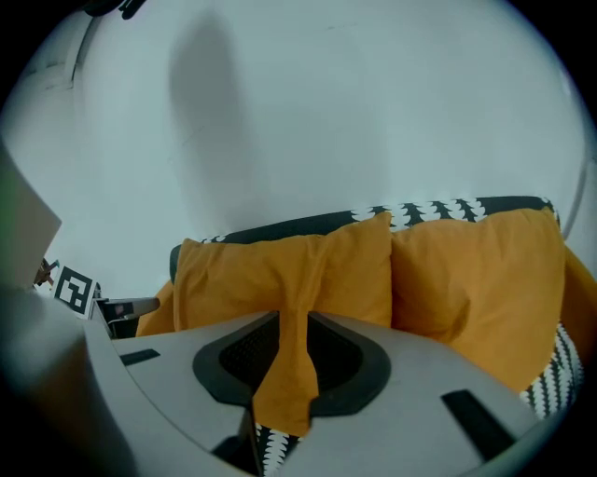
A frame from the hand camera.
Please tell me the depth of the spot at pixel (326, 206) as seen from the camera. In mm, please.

Approximately 277 mm.

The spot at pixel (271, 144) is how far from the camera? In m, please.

0.233 m, roughly.

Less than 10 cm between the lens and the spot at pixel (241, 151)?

No.

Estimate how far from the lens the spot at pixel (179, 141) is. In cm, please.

The spot at pixel (179, 141) sits about 25.7 cm away.

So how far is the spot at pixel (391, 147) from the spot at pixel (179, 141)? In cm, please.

I get 48.3 cm.

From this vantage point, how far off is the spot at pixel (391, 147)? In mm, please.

185 mm, roughly.

